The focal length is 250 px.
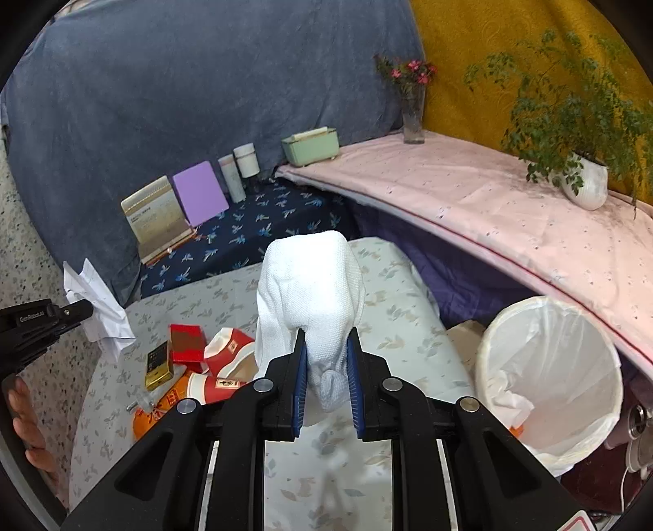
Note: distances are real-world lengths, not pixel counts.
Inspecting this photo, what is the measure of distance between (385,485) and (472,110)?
1187mm

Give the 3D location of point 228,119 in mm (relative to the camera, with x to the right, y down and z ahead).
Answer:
(-379, -588, 773)

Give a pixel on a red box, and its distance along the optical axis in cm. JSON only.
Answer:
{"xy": [186, 343], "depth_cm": 32.7}

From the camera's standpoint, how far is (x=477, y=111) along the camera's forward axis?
741 millimetres

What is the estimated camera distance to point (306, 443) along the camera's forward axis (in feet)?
0.741

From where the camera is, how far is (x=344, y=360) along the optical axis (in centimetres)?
11.6

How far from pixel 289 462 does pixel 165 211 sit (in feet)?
2.991

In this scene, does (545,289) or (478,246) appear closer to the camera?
(545,289)

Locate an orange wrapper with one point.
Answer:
(157,413)

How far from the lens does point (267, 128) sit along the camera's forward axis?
0.865 metres

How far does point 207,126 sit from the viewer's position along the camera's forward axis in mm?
752

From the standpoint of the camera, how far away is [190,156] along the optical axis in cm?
79.0

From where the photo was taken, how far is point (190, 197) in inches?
32.31

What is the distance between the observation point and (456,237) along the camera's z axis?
16.32 inches

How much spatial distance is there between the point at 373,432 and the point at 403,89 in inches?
45.20

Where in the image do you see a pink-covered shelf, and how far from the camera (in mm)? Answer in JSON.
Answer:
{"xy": [469, 196], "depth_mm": 501}

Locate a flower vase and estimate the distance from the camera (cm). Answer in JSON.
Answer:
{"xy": [412, 110], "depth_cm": 87.2}

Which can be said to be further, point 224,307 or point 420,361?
point 224,307

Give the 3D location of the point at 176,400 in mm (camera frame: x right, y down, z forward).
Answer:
(-201, 165, 259)

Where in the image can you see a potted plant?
[579, 179]

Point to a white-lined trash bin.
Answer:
[550,375]

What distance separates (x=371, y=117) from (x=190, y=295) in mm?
1072

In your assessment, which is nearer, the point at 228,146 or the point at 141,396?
the point at 141,396
